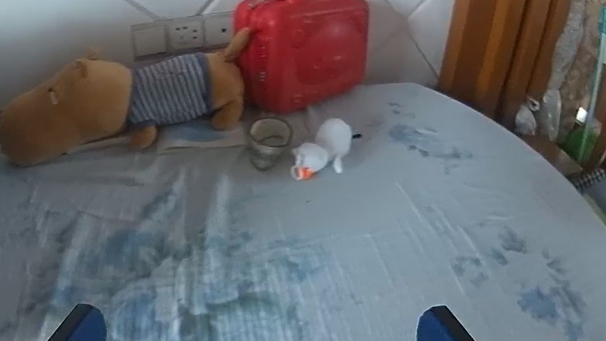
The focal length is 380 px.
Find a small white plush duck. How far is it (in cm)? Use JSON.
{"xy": [326, 146], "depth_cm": 63.7}
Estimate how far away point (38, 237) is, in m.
0.520
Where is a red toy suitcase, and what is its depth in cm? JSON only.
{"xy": [300, 56], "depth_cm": 67.8}
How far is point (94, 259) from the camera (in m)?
0.495
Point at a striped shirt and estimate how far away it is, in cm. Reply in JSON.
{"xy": [172, 91], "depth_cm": 65.6}
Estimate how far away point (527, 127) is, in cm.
108.3
